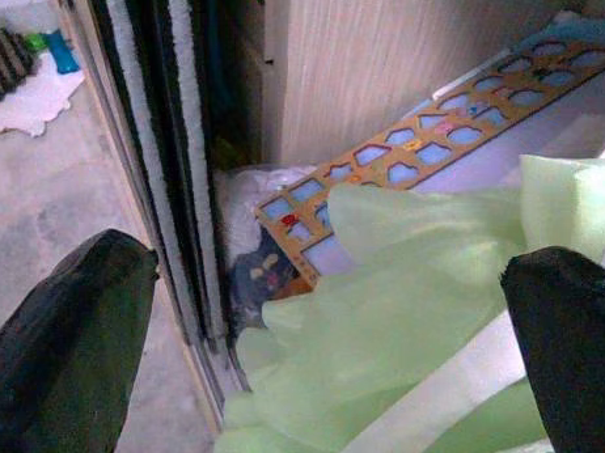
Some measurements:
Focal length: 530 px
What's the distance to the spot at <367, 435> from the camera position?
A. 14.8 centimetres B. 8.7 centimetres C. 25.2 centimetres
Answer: C
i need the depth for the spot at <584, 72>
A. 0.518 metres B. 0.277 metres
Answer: A
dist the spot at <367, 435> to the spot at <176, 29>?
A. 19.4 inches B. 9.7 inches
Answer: B
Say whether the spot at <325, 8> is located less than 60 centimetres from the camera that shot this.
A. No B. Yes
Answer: B
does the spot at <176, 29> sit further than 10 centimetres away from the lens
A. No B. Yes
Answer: B
